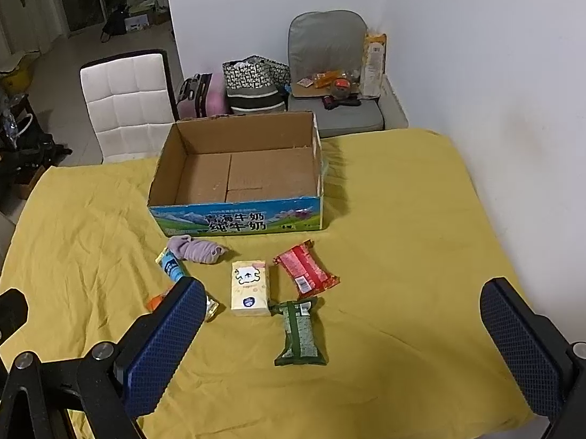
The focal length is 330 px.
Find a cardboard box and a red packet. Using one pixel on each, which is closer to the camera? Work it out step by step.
Cardboard box: at (243, 173), depth ≈ 74.4 cm
Red packet: at (311, 279), depth ≈ 56.6 cm
Compare the depths: 56.6 < 74.4
Answer: red packet
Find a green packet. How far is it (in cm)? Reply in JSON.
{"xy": [299, 351], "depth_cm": 47.6}
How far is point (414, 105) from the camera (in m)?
1.123
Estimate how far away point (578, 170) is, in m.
0.414
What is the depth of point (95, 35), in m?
3.103
